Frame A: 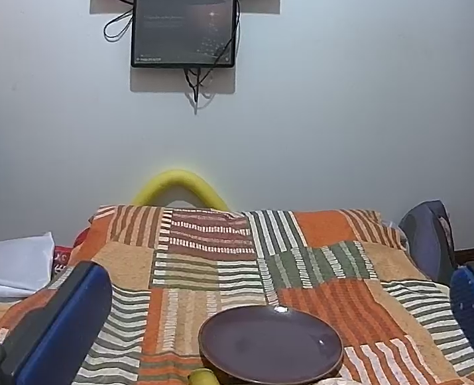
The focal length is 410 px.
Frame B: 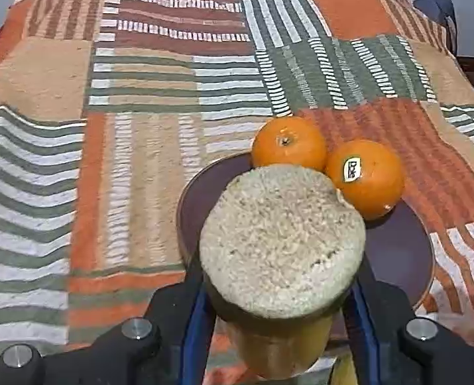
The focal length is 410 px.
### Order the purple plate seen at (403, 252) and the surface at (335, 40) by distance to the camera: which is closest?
The purple plate seen at (403, 252).

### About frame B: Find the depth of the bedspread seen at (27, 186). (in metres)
~0.31 m.

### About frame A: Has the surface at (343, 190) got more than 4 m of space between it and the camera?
No.

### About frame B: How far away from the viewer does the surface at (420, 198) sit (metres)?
~0.34 m.

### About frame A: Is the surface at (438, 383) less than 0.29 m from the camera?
No.

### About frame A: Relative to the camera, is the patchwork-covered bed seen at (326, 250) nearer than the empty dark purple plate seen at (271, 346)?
No.

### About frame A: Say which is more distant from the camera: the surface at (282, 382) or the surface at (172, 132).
The surface at (172, 132).

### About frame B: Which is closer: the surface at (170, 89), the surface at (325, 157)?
The surface at (325, 157).

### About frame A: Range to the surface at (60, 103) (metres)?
~1.51 m.

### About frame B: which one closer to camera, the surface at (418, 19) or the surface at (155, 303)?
The surface at (155, 303).

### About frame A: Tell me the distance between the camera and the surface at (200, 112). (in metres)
~1.58 m.

